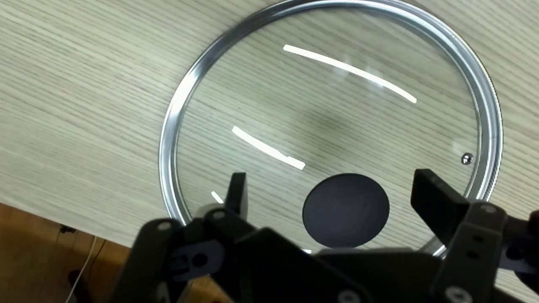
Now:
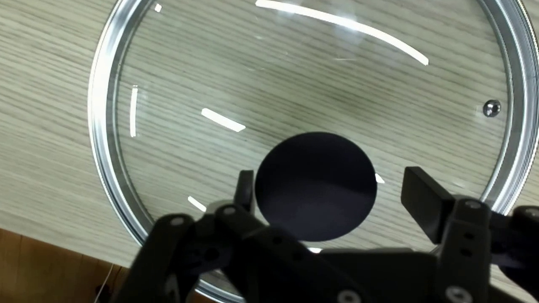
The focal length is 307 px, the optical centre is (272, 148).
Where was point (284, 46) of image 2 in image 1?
[320, 97]
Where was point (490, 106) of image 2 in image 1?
[466, 157]
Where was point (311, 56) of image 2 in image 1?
[340, 106]
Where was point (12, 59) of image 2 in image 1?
[94, 85]
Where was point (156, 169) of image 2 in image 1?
[203, 181]
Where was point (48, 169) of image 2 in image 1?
[109, 175]
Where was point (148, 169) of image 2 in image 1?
[196, 181]
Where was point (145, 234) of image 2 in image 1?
hidden
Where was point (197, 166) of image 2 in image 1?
hidden
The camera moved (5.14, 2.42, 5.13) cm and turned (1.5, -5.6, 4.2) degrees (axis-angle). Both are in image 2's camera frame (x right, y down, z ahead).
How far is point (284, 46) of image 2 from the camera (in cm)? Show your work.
Same point in image 1: (320, 97)
Lens distortion: small
Corrected for the turn = (320, 97) rotated by (-1.5, 5.6, -4.2) degrees = (347, 100)
Shift in x = 347 − 284 = 63 px
Pixels from centre = 347 − 272 = 75 px
Depth = (focal length × move right − pixels from centre × move ahead) / shift = (307 × 5.14 − 75 × 5.13) / 63 = (1577.98 − 384.75) / 63 = 1193.23 / 63 = 18.9 cm
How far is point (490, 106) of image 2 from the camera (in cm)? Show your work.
Same point in image 1: (466, 157)
Lens distortion: small
Corrected for the turn = (466, 157) rotated by (-1.5, 5.6, -4.2) degrees = (511, 150)
Shift in y = 150 − 106 = 44 px
Pixels from centre = 150 − 148 = 2 px
Depth = (focal length × move down − pixels from centre × move ahead) / shift = (307 × 2.42 − 2 × 5.13) / 44 = (742.94 − 10.26) / 44 = 732.68 / 44 = 16.7 cm
